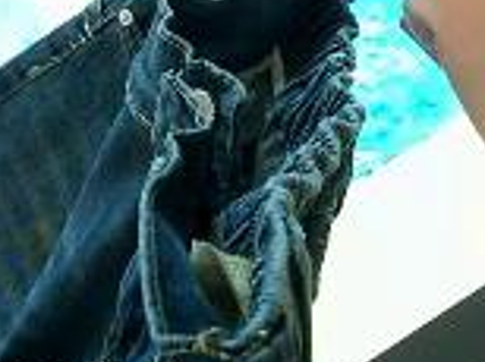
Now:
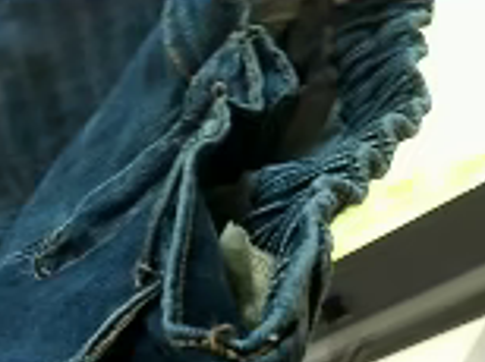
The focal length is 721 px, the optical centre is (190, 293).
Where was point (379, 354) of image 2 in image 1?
out of view
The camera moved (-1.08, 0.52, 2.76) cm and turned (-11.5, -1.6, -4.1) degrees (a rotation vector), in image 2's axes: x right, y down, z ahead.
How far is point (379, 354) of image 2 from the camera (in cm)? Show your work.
In image 1: out of view, so can't triangulate
Estimated depth ≈ 42.5 cm
